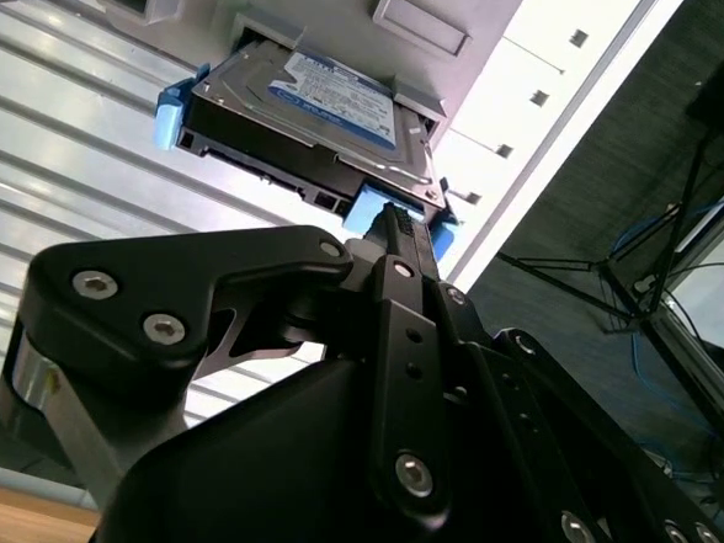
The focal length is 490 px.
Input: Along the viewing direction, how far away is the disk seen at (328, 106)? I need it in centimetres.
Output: The distance from the camera to the disk seen at (328, 106) is 21.3 cm.
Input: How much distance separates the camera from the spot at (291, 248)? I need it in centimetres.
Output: The range from the camera to the spot at (291, 248) is 10.7 cm.
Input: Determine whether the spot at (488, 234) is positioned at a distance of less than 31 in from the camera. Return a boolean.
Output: True
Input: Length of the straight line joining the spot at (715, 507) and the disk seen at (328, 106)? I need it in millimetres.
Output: The segment joining the spot at (715, 507) and the disk seen at (328, 106) has a length of 2455 mm.
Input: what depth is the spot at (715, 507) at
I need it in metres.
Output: In camera coordinates, the spot at (715, 507) has a depth of 1.929 m.
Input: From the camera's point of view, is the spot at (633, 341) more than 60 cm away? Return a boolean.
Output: True
